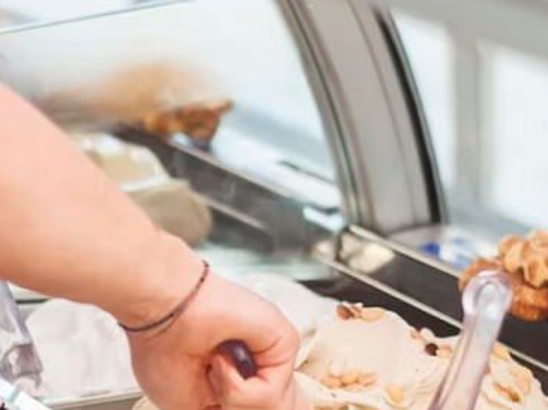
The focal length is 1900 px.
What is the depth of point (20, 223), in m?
1.072
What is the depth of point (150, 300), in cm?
116.0
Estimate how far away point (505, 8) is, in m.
1.288
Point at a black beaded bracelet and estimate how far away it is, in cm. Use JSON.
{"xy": [177, 308], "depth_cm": 117.7}
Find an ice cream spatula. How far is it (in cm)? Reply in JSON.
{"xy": [451, 404], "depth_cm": 113.7}
